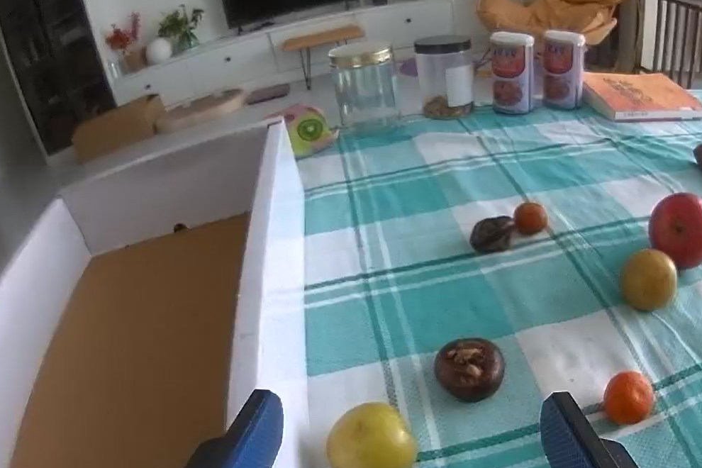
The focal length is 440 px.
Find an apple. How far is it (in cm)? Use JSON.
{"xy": [681, 230], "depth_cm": 31.6}
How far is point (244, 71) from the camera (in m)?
2.409
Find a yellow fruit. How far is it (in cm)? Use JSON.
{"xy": [371, 444], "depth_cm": 22.1}
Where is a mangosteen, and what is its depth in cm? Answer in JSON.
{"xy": [468, 369], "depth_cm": 26.9}
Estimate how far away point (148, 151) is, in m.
2.097
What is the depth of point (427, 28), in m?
2.451
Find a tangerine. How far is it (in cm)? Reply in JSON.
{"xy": [629, 398], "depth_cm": 23.6}
